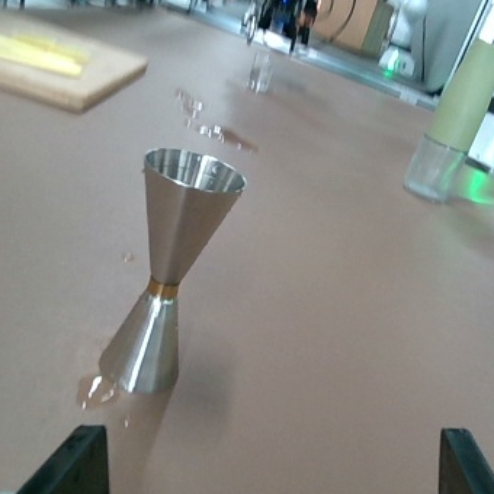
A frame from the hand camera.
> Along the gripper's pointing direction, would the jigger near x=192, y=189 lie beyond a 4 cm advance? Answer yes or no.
Yes.
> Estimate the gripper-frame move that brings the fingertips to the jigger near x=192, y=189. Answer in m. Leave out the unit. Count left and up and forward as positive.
[0.040, 0.071, 0.078]
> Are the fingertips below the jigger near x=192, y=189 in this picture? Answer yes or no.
Yes.
